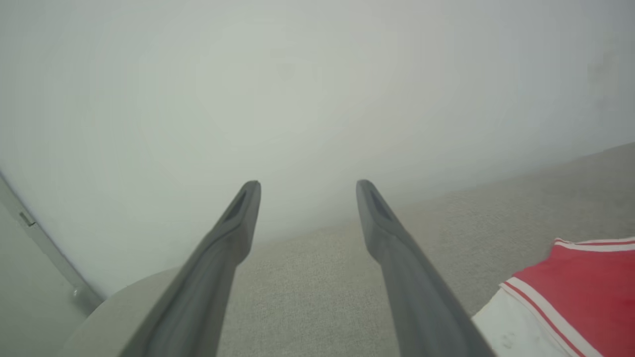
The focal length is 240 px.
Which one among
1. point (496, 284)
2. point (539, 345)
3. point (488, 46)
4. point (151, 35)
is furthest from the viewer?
point (488, 46)

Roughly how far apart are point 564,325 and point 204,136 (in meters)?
0.573

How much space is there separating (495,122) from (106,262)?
1008 mm

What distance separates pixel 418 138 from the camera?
546 millimetres

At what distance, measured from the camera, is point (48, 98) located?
1.468 ft

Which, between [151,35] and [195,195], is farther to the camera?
[195,195]

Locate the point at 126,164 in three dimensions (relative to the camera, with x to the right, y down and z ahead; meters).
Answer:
(-0.402, -0.012, 0.508)

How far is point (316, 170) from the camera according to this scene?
550 millimetres

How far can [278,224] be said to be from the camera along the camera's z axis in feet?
1.935

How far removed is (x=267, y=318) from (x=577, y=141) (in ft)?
2.755

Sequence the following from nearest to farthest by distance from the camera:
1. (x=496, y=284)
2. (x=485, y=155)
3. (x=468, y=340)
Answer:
(x=468, y=340), (x=496, y=284), (x=485, y=155)

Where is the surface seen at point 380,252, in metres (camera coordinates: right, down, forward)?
(0.021, 0.027, 0.078)

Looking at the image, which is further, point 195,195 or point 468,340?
point 195,195

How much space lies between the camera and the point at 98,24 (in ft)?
1.363

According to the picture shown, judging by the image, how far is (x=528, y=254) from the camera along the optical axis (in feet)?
0.815

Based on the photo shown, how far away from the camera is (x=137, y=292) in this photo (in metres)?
0.373

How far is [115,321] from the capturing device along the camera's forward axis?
0.317 metres

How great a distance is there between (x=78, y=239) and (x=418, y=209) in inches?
30.19

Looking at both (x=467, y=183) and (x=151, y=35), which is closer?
(x=151, y=35)

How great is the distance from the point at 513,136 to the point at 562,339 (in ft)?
1.754

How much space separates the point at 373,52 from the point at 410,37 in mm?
80

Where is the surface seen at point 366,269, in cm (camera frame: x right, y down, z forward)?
(6.2, 12.0, 28.9)

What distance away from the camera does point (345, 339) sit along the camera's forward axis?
8.59 inches
